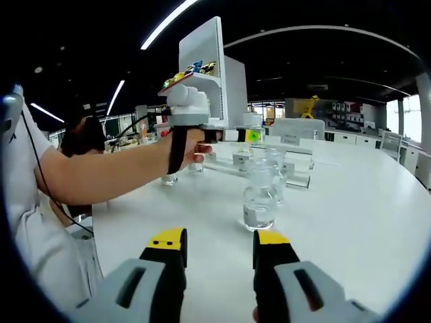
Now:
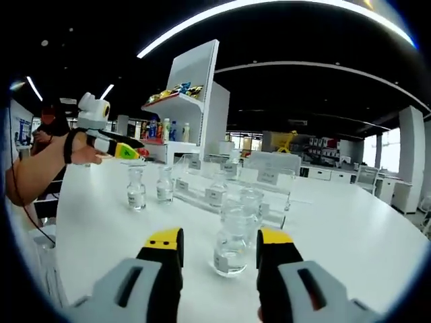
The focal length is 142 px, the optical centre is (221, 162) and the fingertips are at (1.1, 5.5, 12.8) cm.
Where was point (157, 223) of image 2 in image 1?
[190, 193]
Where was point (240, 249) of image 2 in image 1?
[268, 205]
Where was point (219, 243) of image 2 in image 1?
[247, 200]
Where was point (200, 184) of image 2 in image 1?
[227, 152]
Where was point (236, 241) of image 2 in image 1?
[264, 197]
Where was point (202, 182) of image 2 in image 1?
[229, 150]
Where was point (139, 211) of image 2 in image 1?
[171, 185]
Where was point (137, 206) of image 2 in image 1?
[169, 181]
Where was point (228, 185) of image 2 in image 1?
[254, 149]
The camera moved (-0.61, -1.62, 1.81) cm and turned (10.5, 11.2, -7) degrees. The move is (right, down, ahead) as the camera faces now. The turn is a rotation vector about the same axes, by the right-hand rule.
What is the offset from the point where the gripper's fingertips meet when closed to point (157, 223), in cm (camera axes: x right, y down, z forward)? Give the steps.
Match in image 1: (190, 193)
Lens distortion: too large to triangulate
Estimated depth ≈ 24.0 cm
Right of the camera ≈ -12.4 cm
Down from the camera ≈ 12.0 cm
Offset = (right, down, depth) − fingertips = (-12.4, 12.0, 24.0) − (1.1, 5.5, 12.8) = (-13.5, 6.5, 11.2) cm
Between the fingers? no
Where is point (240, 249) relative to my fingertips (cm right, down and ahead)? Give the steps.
Match in image 1: (268, 205)
Lens distortion: too large to triangulate
Estimated depth ≈ 13.5 cm
Right of the camera ≈ 2.2 cm
Down from the camera ≈ 9.8 cm
Offset = (right, down, depth) − fingertips = (2.2, 9.8, 13.5) − (1.1, 5.5, 12.8) = (1.1, 4.3, 0.7) cm
Between the fingers? no
